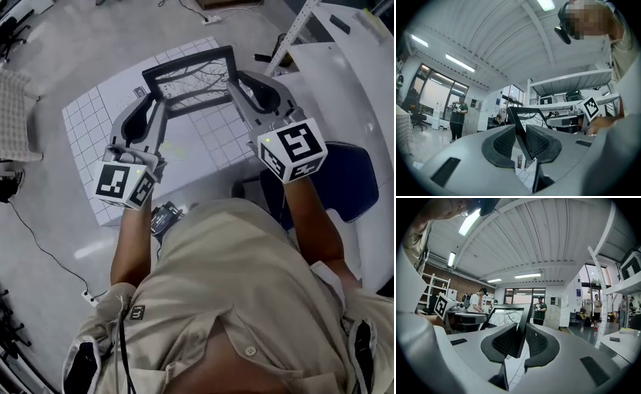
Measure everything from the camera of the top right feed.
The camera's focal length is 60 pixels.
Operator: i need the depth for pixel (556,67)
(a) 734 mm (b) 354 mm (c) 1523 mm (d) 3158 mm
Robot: (c) 1523 mm
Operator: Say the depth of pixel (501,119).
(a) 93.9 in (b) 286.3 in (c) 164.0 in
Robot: (c) 164.0 in
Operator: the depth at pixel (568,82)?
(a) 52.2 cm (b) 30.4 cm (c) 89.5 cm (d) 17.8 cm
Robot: (c) 89.5 cm
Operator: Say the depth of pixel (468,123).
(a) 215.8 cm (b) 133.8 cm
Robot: (a) 215.8 cm
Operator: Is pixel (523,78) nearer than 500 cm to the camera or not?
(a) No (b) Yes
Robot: (b) Yes
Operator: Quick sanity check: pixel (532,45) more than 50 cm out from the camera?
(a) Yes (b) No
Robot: (a) Yes
